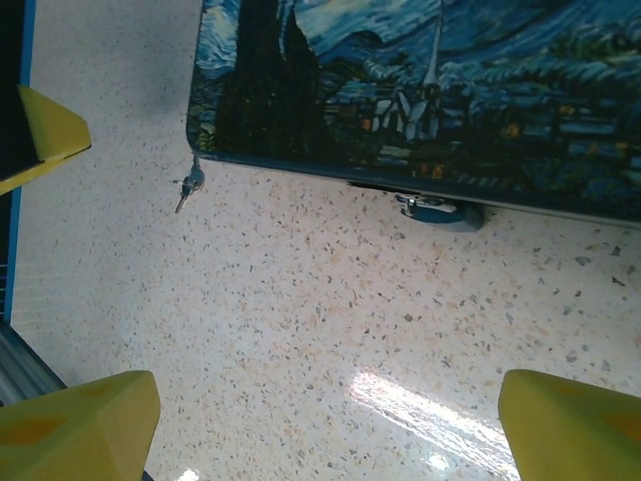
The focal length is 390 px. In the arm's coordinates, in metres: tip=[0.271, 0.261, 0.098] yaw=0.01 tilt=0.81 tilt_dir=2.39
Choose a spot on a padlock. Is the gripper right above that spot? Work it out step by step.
Padlock: at (437, 209)
Where the gripper would land: (455, 338)
Error right in the image ≈ 0.006 m, after correcting for the viewing angle (in raw pixels, the point is left of the landing spot)
Error up in the image ≈ 0.049 m
Image right, in the arm's axes = (cos(yaw), sin(yaw)) = (cos(0.01), sin(0.01)) = (1.000, 0.010)
Image up, in the arm's axes = (-sin(yaw), cos(yaw)) = (-0.010, 1.000)
Move = error right × image right + error up × image up = 0.006 × (1.000, 0.010) + 0.049 × (-0.010, 1.000) = (0.006, 0.049) m
New position = tip + move = (0.271, 0.261) + (0.006, 0.049) = (0.277, 0.310) m
Distance to move = √(0.006² + 0.049²) = 0.049 m
Lined up (within 0.02 m)? 0.049 ≥ 0.02, so no
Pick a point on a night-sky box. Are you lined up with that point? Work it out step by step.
Night-sky box: at (421, 80)
Where the gripper would land: (455, 338)
Error right in the image ≈ 0.021 m, after correcting for the viewing angle (in raw pixels, the point is left of the landing spot)
Error up in the image ≈ 0.074 m
Image right, in the arm's axes = (cos(yaw), sin(yaw)) = (cos(0.01), sin(0.01)) = (1.000, 0.010)
Image up, in the arm's axes = (-sin(yaw), cos(yaw)) = (-0.010, 1.000)
Move = error right × image right + error up × image up = 0.021 × (1.000, 0.010) + 0.074 × (-0.010, 1.000) = (0.020, 0.074) m
New position = tip + move = (0.271, 0.261) + (0.020, 0.074) = (0.291, 0.335) m
Distance to move = √(0.020² + 0.074²) = 0.077 m
Lined up (within 0.02 m)? 0.077 ≥ 0.02, so no
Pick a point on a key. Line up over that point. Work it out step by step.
Key: at (190, 186)
Where the gripper would land: (455, 338)
Error right in the image ≈ -0.181 m
Error up in the image ≈ 0.088 m
Image right, in the arm's axes = (cos(yaw), sin(yaw)) = (cos(0.01), sin(0.01)) = (1.000, 0.010)
Image up, in the arm's axes = (-sin(yaw), cos(yaw)) = (-0.010, 1.000)
Move = error right × image right + error up × image up = -0.181 × (1.000, 0.010) + 0.088 × (-0.010, 1.000) = (-0.182, 0.086) m
New position = tip + move = (0.271, 0.261) + (-0.182, 0.086) = (0.089, 0.347) m
Distance to move = √((-0.182)² + 0.086²) = 0.201 m
Lined up to begin with (within 0.02 m)? 0.201 ≥ 0.02, so no
